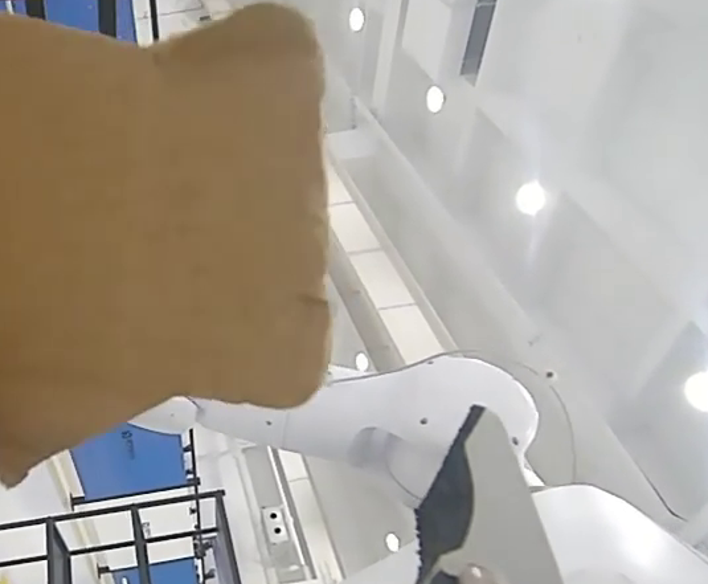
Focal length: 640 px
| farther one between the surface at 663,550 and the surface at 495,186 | surface at 495,186 |
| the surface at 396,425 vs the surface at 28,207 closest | surface at 28,207 |
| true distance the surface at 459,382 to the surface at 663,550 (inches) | 7.3 |
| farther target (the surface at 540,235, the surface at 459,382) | surface at 540,235 |
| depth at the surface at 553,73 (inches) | 198.0 |
